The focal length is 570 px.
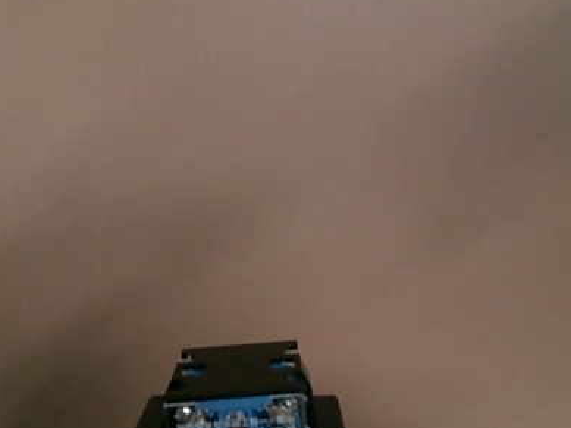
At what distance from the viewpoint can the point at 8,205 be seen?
1.110 feet

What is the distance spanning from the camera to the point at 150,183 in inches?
13.49

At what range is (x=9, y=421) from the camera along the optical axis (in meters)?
0.37

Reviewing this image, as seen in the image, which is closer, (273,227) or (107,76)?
(107,76)

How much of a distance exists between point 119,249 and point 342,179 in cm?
14.4

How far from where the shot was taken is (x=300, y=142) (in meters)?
0.34

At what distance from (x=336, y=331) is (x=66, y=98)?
8.69 inches

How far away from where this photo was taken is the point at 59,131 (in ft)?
1.09

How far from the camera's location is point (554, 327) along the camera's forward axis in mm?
385

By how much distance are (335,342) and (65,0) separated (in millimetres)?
264

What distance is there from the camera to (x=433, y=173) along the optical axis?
35.5 cm

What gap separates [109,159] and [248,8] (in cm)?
12.0

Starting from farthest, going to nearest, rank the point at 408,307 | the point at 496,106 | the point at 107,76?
the point at 408,307
the point at 496,106
the point at 107,76

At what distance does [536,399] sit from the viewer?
1.301 feet

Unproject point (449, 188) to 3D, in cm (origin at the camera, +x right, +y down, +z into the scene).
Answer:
(10.3, -1.6, 35.8)

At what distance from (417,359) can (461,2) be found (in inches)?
9.01

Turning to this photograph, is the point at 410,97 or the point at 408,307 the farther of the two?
the point at 408,307

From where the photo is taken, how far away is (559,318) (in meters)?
0.38

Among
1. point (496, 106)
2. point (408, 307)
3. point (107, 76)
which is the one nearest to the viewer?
point (107, 76)

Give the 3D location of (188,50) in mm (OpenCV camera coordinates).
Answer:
(-56, -94, 327)

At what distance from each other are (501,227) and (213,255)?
18.5 centimetres

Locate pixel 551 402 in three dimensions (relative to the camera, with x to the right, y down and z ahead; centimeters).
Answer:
(18.7, 13.3, 39.8)
